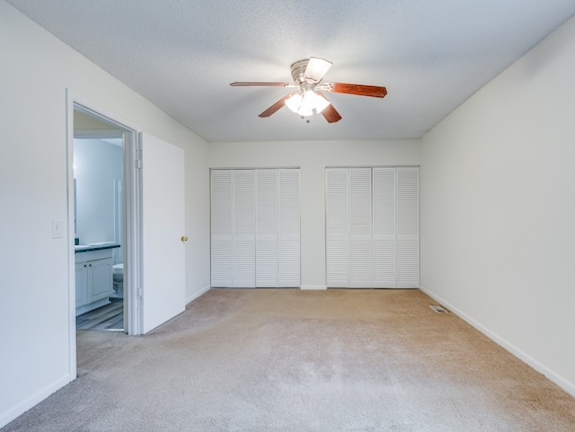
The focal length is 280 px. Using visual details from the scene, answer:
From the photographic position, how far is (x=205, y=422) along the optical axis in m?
1.64

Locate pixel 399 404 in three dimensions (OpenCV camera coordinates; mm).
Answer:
(699, 1165, 1737)

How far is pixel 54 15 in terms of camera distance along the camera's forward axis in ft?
5.87

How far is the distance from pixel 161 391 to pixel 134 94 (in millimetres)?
2612

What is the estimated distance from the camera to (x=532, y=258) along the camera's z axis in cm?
208

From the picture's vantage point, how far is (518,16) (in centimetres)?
170

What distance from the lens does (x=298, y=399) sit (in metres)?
1.82

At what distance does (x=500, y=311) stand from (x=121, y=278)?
4.63m

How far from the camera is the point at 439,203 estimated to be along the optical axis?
3.75 metres

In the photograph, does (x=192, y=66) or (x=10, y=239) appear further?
(x=192, y=66)

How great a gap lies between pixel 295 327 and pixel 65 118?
104 inches

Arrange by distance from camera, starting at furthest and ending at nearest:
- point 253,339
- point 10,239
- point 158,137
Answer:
point 158,137 → point 253,339 → point 10,239

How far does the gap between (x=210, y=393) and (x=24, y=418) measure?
1.02 meters

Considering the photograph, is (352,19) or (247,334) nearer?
(352,19)

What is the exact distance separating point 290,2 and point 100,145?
161 inches

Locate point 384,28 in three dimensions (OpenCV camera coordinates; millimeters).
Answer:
(634, -1215, 1823)

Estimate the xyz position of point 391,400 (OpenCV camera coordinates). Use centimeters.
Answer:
(66, 116, 178)

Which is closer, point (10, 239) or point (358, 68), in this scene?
point (10, 239)

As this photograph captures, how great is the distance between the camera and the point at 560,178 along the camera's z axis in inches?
72.0

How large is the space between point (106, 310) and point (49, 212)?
2.33 metres

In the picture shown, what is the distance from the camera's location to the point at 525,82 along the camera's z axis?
6.98ft

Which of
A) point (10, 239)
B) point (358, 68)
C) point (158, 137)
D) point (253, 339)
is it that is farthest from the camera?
point (158, 137)

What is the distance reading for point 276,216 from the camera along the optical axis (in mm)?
4628
